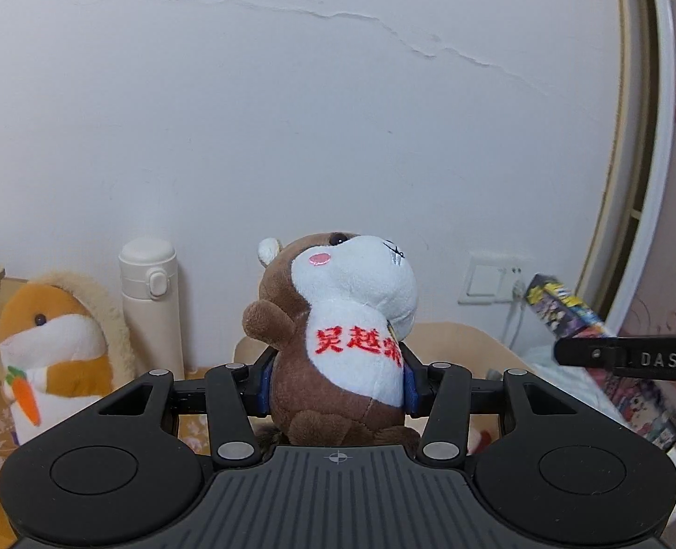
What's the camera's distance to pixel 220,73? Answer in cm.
About 30.6 cm.
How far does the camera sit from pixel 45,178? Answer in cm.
Around 27.5 cm.
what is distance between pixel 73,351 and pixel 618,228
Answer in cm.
I'd say 100.3 cm.
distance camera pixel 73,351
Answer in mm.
The depth is 220 mm.
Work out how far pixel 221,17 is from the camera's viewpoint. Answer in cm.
The depth is 27.8 cm.
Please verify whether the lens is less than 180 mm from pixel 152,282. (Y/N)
N
